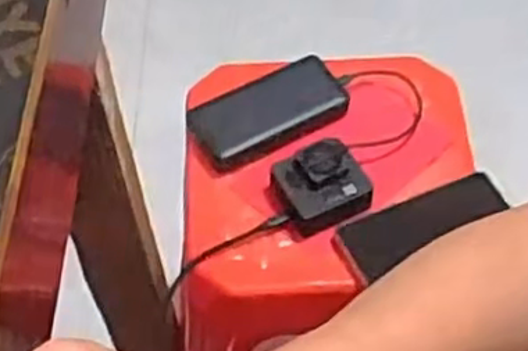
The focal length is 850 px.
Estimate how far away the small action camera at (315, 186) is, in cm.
80.8
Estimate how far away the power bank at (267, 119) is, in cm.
84.8
